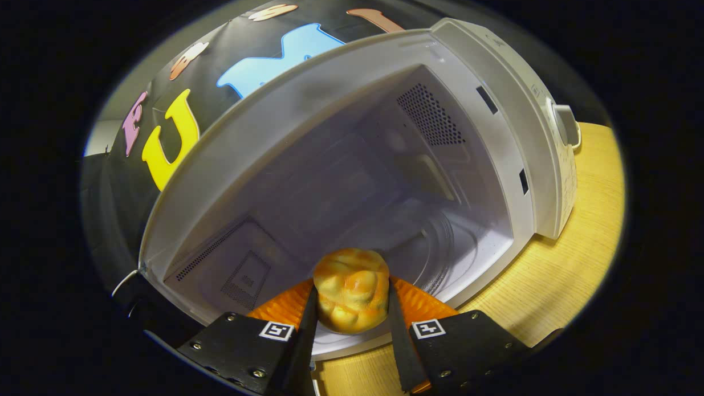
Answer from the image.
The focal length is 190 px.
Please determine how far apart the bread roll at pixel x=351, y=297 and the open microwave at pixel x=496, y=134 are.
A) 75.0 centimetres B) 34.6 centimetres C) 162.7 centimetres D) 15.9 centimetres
D
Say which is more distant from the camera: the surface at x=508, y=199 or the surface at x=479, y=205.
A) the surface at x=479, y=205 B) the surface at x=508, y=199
A
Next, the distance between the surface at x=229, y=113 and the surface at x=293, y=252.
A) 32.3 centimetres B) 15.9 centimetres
A
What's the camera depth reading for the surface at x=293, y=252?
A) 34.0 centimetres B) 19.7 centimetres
A
